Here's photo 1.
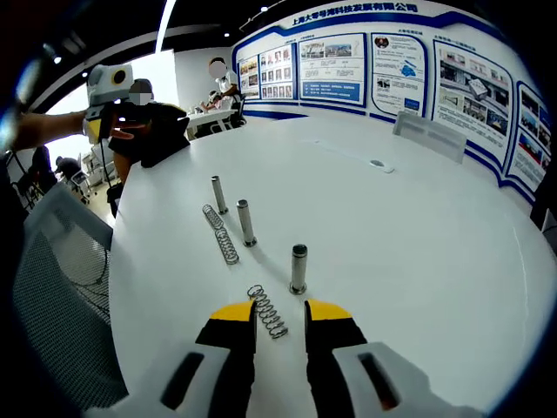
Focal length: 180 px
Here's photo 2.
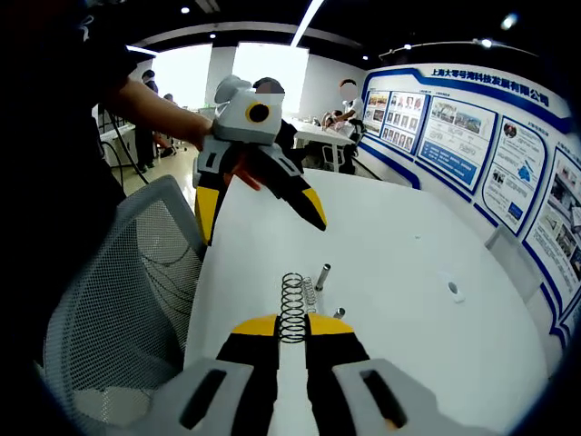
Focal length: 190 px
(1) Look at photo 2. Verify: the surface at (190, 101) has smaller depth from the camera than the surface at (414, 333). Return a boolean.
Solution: False
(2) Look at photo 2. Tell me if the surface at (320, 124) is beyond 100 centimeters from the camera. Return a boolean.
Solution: True
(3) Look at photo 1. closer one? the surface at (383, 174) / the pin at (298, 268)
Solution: The pin at (298, 268).
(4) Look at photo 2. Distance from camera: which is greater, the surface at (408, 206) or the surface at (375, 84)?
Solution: The surface at (375, 84).
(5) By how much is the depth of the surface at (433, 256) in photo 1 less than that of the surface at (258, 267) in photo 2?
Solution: 16.8 centimeters.
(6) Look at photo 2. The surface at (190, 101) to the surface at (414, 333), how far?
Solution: 523.7 centimeters.
